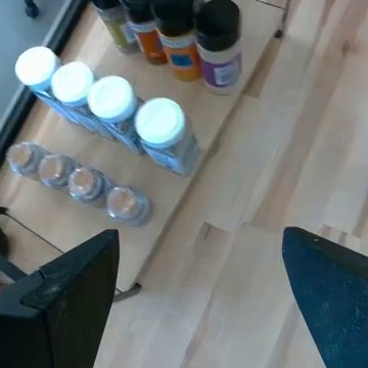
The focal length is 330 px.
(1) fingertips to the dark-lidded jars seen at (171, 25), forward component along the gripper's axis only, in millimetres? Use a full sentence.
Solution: The along-axis distance from the fingertips to the dark-lidded jars seen at (171, 25) works out to 264 mm.
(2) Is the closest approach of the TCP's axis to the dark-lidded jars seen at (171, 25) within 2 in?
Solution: No.
